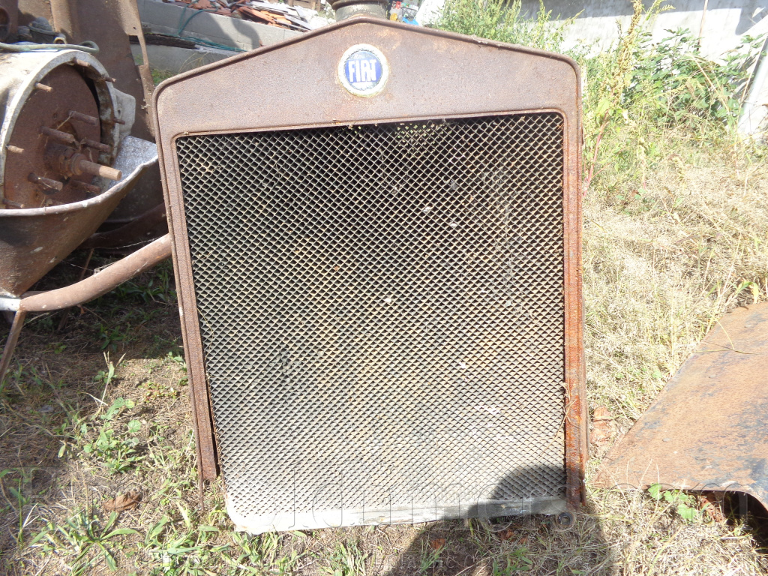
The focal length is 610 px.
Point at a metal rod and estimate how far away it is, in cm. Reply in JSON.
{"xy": [98, 280], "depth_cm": 103.8}
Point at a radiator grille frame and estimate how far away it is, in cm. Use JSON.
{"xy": [362, 115], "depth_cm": 75.3}
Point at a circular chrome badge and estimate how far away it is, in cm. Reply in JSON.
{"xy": [363, 70], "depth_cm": 74.4}
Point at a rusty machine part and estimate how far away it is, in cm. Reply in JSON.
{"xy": [380, 278], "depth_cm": 81.4}
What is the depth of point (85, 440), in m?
1.104
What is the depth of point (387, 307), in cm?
83.0
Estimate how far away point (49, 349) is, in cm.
131.5
